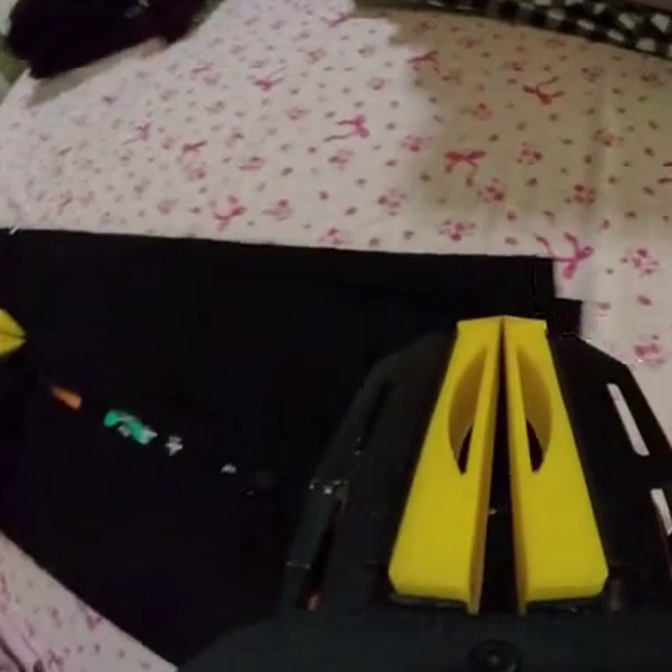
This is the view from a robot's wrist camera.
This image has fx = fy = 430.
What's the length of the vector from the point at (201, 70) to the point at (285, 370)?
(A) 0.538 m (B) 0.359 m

(B)

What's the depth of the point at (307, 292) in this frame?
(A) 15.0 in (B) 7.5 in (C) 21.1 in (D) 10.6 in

(D)

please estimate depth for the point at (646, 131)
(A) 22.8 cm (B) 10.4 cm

(A)

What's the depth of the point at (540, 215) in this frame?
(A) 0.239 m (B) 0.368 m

(A)

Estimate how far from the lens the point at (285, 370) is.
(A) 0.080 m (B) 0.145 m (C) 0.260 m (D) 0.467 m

(C)

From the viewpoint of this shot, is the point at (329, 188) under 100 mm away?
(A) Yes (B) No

(B)

